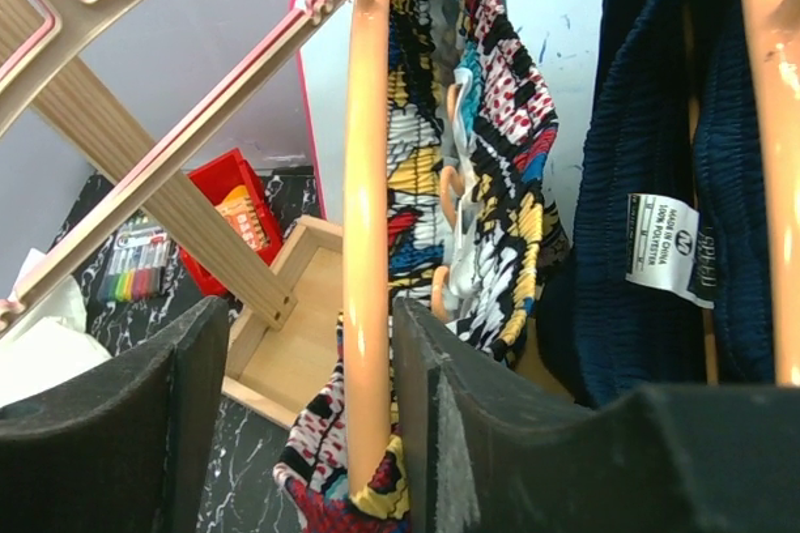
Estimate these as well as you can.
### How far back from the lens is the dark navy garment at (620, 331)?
8.7 inches

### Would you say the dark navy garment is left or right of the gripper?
right

